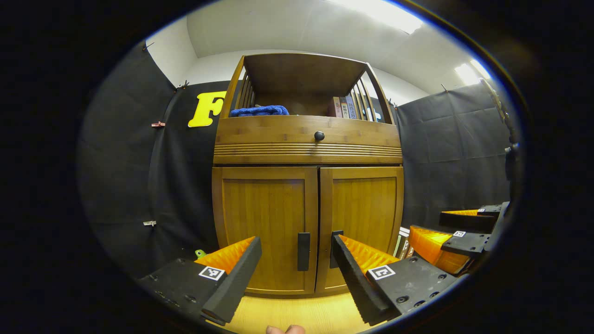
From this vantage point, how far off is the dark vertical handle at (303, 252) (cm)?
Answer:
32.3 centimeters
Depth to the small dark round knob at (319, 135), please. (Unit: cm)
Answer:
36.4 centimeters
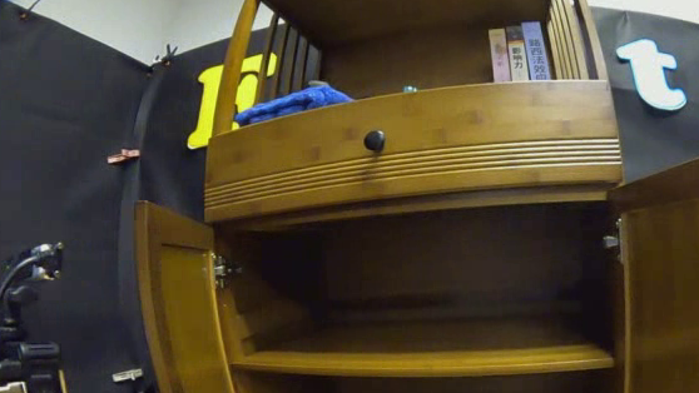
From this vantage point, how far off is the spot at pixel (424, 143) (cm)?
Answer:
47.8 centimeters
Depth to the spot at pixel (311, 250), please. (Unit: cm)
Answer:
87.0 centimeters
